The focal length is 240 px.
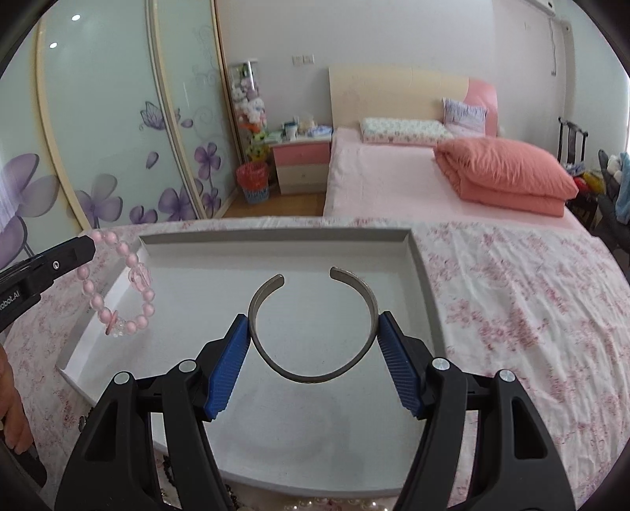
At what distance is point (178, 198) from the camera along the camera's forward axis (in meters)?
1.332

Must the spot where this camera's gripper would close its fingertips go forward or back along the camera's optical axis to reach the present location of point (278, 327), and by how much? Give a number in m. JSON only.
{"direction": "forward", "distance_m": 0.056}

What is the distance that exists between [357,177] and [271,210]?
0.888 meters

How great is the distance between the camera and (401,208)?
87.3 cm

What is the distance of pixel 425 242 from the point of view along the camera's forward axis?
0.249 meters

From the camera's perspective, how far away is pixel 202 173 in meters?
1.530

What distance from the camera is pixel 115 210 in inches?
33.09

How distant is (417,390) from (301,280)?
0.540 ft

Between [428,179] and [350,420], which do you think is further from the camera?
[428,179]

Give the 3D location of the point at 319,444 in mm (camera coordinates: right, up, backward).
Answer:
(3, -115, -115)

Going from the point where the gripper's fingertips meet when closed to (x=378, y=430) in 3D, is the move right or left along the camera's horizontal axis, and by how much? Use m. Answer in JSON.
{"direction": "right", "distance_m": 0.038}

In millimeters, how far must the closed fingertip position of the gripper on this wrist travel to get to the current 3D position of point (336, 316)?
62

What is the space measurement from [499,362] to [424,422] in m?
0.079

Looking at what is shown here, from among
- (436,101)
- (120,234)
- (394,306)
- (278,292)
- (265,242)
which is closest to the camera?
(394,306)

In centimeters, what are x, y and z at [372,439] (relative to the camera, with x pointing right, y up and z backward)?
(3.5, -11.2, -11.3)

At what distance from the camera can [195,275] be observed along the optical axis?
238 millimetres

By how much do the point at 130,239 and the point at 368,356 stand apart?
0.399m

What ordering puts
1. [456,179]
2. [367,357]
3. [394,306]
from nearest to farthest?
[367,357] → [394,306] → [456,179]

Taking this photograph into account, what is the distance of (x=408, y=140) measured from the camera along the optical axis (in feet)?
4.569

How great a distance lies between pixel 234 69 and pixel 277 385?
2.168 m

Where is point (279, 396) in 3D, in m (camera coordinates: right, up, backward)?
(-0.024, -0.094, -0.142)

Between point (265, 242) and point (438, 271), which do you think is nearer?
point (438, 271)

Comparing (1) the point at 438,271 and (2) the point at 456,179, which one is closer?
(1) the point at 438,271

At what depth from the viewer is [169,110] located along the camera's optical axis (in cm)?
106.1

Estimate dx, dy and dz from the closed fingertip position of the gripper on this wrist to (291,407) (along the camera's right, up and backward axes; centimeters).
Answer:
(-1.6, -6.3, -0.7)

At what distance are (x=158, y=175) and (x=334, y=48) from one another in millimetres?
1614

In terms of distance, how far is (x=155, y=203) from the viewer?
1126mm
